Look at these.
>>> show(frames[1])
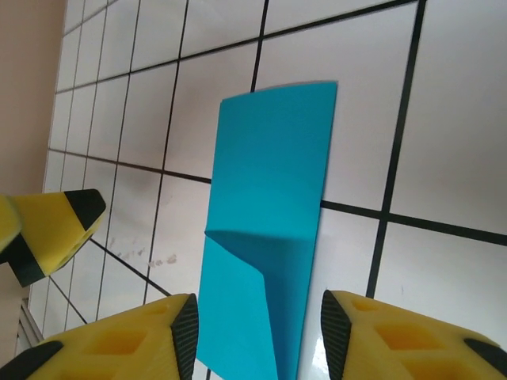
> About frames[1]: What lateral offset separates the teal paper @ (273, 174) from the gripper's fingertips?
right by 0.010 m
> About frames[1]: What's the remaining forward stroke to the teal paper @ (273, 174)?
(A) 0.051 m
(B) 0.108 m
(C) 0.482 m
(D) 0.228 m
B
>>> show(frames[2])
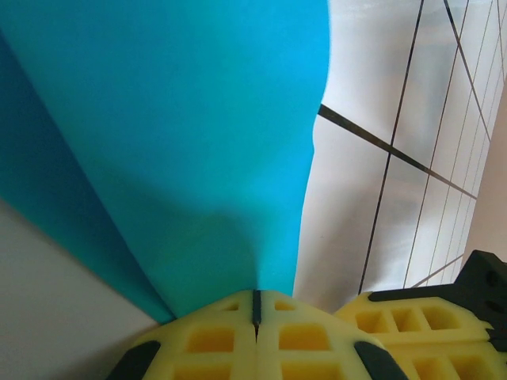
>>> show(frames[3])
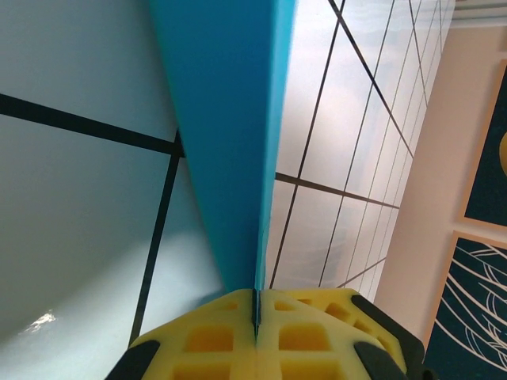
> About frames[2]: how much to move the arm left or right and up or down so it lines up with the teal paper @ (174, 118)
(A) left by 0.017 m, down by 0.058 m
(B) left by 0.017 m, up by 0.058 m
B
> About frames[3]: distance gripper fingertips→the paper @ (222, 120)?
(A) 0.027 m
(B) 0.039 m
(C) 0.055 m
C
